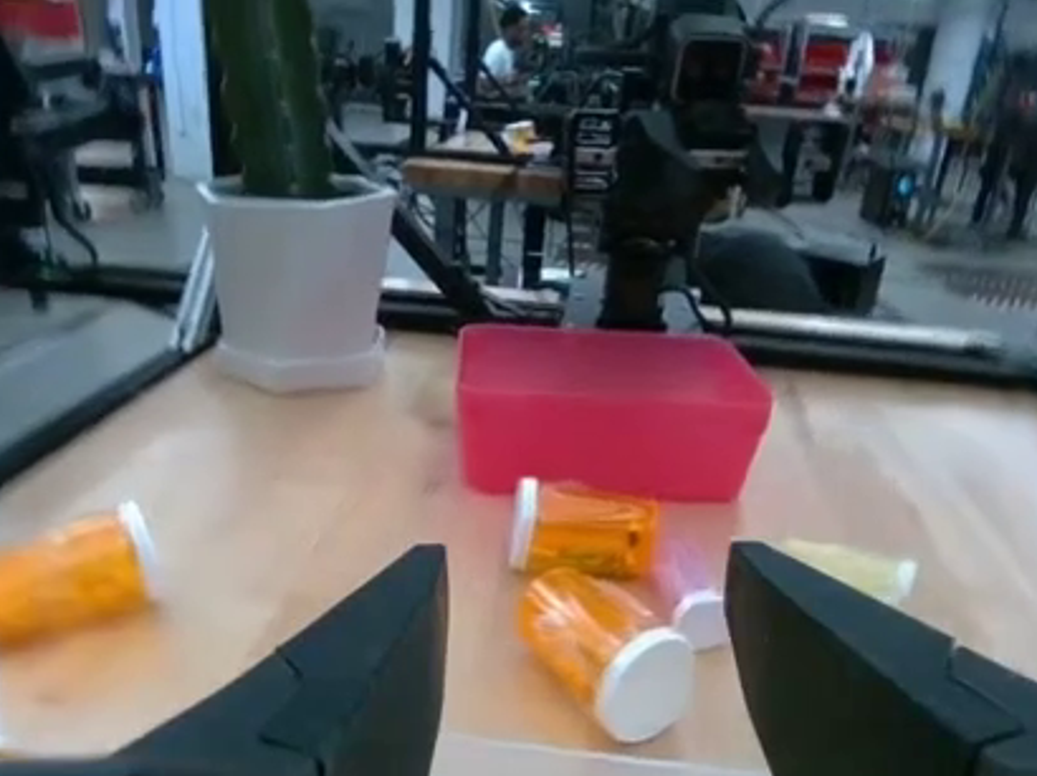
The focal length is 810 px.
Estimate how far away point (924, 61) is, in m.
4.464
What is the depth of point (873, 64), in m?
4.557
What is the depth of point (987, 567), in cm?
44.3
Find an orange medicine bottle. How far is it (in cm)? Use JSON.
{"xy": [615, 655], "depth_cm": 29.4}
